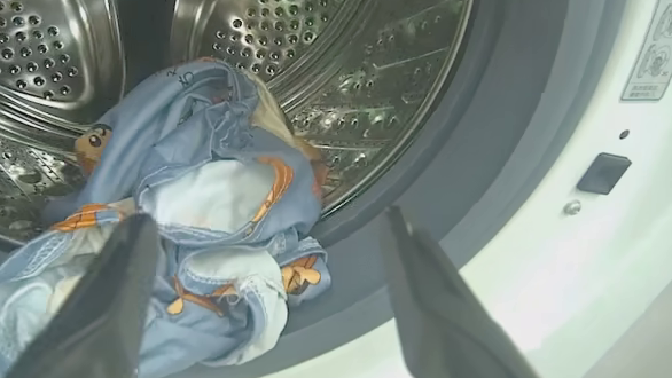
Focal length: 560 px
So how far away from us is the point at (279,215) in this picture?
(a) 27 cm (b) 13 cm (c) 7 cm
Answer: a
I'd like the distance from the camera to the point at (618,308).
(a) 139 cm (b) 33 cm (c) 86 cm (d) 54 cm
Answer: b
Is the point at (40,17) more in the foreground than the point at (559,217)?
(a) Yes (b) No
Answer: b
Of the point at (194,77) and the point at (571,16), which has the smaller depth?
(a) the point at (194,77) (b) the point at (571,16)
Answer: b
